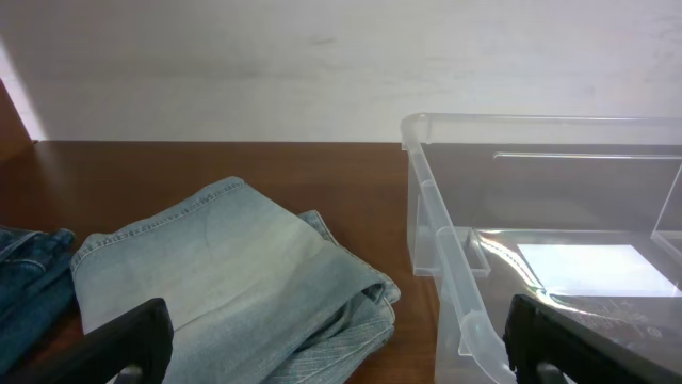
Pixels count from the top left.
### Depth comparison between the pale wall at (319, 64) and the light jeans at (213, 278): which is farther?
The pale wall.

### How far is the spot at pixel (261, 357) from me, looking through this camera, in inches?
8.6in.

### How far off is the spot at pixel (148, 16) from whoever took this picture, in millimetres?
517mm.

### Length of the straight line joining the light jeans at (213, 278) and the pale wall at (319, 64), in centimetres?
38.3cm.

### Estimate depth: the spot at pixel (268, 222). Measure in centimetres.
34.2cm.

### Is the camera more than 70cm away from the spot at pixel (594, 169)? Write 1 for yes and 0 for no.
0

